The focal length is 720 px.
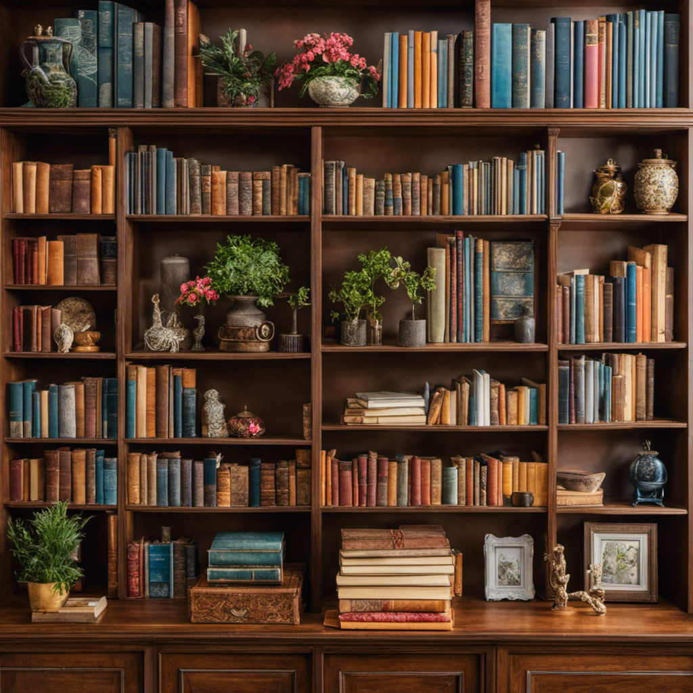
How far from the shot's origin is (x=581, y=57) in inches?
122

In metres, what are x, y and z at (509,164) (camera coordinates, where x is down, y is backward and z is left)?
(-0.78, -3.10, -0.70)

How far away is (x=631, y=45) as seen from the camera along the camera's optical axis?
308cm

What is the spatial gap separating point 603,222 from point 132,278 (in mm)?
2095

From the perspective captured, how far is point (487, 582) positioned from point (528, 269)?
141cm

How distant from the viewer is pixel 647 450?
326 centimetres

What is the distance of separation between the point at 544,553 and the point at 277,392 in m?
1.40

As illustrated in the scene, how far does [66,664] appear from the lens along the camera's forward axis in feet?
9.39

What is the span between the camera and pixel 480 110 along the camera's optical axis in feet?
9.92

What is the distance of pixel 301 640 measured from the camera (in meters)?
2.83

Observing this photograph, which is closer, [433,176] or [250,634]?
[250,634]

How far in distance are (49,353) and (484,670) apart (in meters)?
2.22

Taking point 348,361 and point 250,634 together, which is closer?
point 250,634

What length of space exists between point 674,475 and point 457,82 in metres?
1.99

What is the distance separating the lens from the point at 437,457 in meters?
3.32

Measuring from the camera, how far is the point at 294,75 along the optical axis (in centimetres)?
309

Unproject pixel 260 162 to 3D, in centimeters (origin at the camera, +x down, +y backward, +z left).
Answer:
(-86, -337, 40)

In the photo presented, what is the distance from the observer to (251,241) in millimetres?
3379

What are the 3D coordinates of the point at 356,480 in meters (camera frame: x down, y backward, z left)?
(0.58, -3.15, -0.04)

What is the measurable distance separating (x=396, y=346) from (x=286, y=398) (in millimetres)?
620
